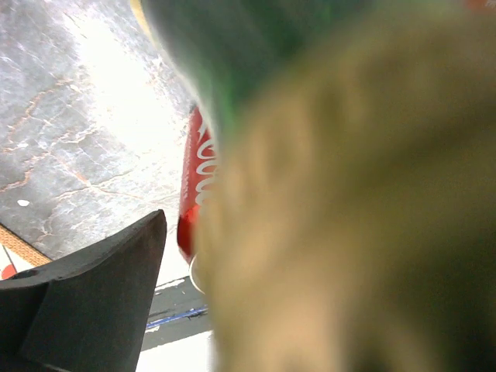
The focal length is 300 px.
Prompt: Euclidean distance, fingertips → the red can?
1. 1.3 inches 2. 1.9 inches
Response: 1

